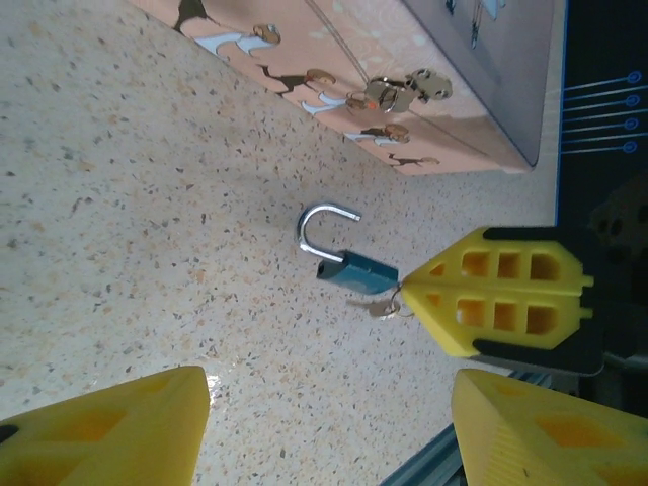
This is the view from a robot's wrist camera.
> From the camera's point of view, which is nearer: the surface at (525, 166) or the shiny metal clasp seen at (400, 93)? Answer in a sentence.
In this photo, of the surface at (525, 166) and the shiny metal clasp seen at (400, 93), the one closer to the camera is the shiny metal clasp seen at (400, 93).
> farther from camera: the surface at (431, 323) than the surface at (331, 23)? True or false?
true
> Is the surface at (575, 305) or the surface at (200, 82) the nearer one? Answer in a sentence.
Between the surface at (575, 305) and the surface at (200, 82), the one closer to the camera is the surface at (575, 305).
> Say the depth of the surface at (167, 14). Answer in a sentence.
From the lens, the surface at (167, 14) is about 14.3 cm away.
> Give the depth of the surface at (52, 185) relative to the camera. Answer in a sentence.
The surface at (52, 185) lies at roughly 12.6 cm from the camera.
